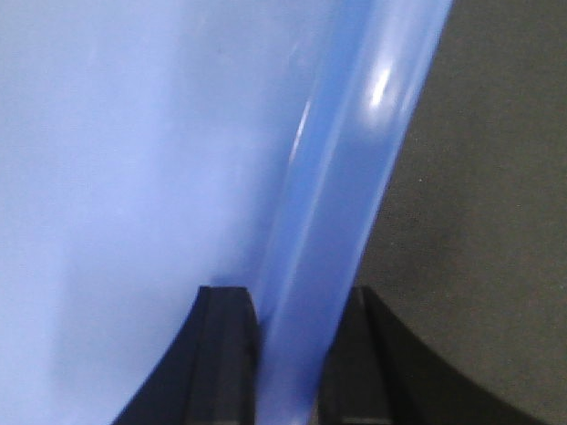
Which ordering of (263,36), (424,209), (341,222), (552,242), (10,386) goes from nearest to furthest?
(341,222), (263,36), (10,386), (552,242), (424,209)

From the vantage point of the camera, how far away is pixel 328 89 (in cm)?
11.3

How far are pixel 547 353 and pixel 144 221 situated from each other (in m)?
0.242

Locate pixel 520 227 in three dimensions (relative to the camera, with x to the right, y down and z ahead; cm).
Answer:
(15.5, 1.0, 30.0)

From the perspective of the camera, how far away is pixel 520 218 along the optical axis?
29.6cm

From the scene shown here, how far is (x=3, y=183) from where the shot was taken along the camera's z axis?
0.124 meters

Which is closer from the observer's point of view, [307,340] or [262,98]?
[307,340]

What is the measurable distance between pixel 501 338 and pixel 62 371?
259mm

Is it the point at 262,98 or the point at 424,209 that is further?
the point at 424,209

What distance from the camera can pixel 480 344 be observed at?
296 mm

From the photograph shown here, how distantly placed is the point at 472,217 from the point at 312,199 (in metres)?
0.241

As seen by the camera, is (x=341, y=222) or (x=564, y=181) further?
(x=564, y=181)

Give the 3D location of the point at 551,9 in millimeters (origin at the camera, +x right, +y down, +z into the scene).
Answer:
(207, -157, 347)

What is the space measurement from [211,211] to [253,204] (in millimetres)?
13

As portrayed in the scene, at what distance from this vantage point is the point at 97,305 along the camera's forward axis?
0.447 ft

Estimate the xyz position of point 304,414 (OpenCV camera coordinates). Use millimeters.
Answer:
(5, 44, 100)

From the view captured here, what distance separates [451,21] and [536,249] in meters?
0.195

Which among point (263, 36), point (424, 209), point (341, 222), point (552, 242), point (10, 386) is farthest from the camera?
point (424, 209)

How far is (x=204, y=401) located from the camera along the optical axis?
0.240 feet

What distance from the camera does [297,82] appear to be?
0.405 ft

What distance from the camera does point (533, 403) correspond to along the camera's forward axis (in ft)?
0.816

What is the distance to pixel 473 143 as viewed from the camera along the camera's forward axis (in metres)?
0.345
